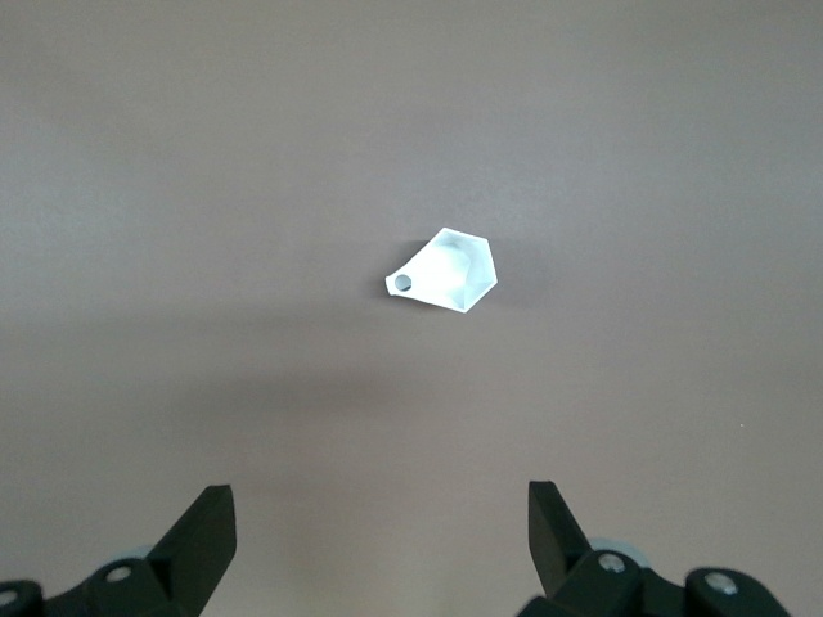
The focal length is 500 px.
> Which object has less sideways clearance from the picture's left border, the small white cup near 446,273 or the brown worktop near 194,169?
The brown worktop
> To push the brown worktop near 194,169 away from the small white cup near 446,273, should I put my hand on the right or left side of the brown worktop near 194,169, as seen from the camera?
Right
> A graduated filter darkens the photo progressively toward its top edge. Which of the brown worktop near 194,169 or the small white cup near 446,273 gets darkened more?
The brown worktop
